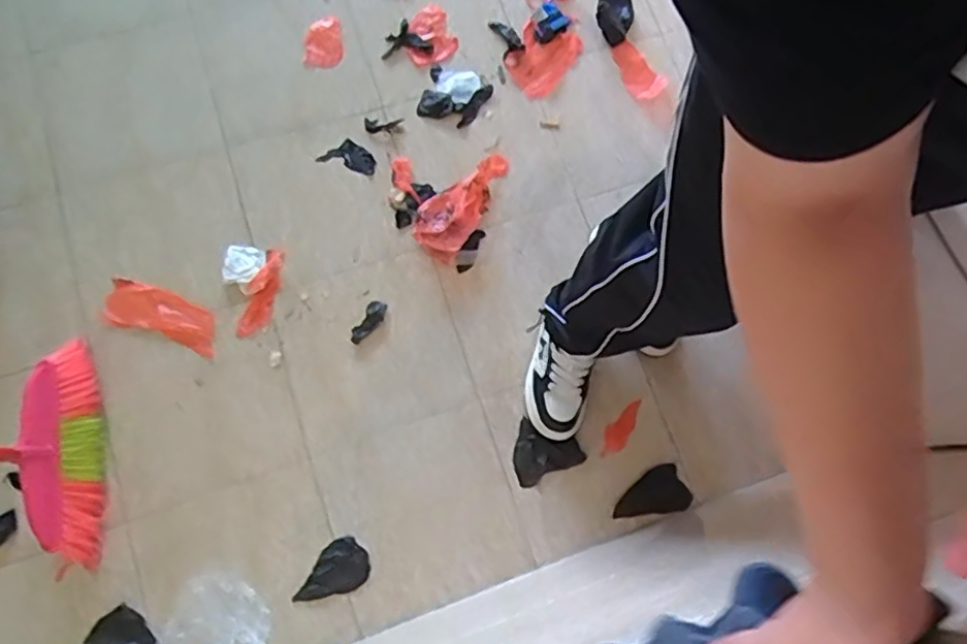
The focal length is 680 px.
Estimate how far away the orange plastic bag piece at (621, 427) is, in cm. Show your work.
Edge pixels: (633, 400), (606, 455)
True size ≈ 10.8 cm
Size in pixels = √((633 - 606)² + (455 - 400)²) = 61 px
Distance from the camera = focal length · true size / size in pixels = 680 · 10.8 / 61 = 120.4 cm
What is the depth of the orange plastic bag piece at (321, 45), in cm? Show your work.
Edge pixels: (327, 16), (327, 69)
True size ≈ 10.7 cm
Size in pixels = 69 - 16 = 53 px
Distance from the camera = focal length · true size / size in pixels = 680 · 10.7 / 53 = 137.3 cm
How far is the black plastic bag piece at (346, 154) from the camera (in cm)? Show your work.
Edge pixels: (317, 156), (375, 173)
True size ≈ 11.5 cm
Size in pixels = √((375 - 317)² + (173 - 156)²) = 60 px
Distance from the camera = focal length · true size / size in pixels = 680 · 11.5 / 60 = 130.3 cm
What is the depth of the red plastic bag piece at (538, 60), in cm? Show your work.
Edge pixels: (572, 29), (526, 96)
True size ≈ 16.5 cm
Size in pixels = √((572 - 526)² + (96 - 29)²) = 81 px
Distance from the camera = focal length · true size / size in pixels = 680 · 16.5 / 81 = 138.5 cm
